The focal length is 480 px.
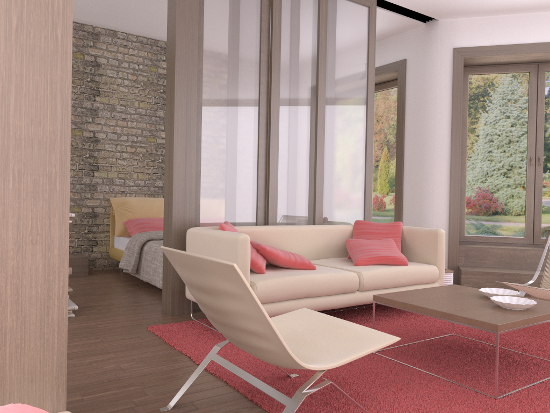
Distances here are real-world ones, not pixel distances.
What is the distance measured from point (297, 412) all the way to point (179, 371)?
2.70 feet

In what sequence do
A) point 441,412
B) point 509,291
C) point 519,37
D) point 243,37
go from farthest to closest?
point 519,37 → point 243,37 → point 509,291 → point 441,412

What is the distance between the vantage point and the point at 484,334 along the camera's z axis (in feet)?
11.7

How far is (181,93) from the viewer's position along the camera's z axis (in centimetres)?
398

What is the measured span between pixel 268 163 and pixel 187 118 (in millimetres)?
950

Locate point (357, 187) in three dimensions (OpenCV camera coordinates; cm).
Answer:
(90, -21, 517)

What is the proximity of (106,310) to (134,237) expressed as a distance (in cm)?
144

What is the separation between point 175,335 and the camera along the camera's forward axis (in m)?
3.37

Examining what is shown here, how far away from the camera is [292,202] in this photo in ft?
15.6

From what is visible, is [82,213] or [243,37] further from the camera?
[82,213]

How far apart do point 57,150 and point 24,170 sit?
77 mm

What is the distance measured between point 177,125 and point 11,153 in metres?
3.12

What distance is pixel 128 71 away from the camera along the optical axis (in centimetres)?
656

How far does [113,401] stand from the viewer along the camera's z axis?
228 cm

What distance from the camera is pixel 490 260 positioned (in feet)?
18.7

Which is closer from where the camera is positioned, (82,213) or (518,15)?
(518,15)

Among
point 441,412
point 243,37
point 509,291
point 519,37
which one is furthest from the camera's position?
point 519,37

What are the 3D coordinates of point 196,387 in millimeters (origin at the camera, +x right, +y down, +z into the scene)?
(-407, 941, 2480)

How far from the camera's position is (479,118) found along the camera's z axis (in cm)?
607

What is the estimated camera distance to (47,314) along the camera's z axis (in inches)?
38.2

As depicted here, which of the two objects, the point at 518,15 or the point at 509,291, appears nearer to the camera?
the point at 509,291

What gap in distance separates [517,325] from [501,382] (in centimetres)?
36

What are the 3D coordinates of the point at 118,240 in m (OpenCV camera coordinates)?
(-2.03, 0.44, 6.21)
